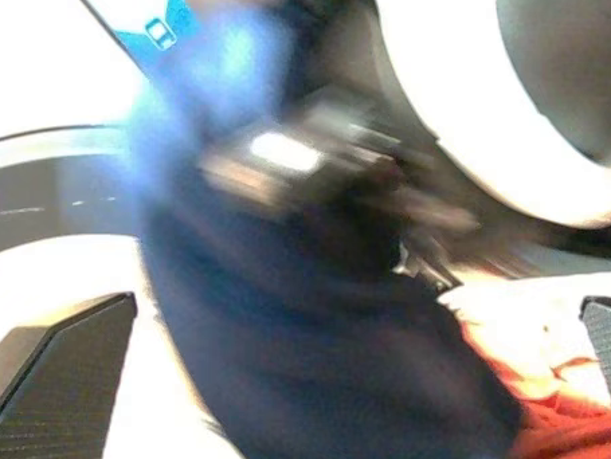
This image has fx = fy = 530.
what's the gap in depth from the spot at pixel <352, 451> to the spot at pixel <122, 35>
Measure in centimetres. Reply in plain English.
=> The spot at pixel <122, 35> sits 16.6 centimeters further back.
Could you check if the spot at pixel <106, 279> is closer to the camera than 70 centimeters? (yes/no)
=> Yes
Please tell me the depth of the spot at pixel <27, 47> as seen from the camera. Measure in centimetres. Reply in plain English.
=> The camera is 32.3 centimeters from the spot at pixel <27, 47>.
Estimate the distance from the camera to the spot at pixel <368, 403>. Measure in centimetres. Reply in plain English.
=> Close to 15.8 centimeters.
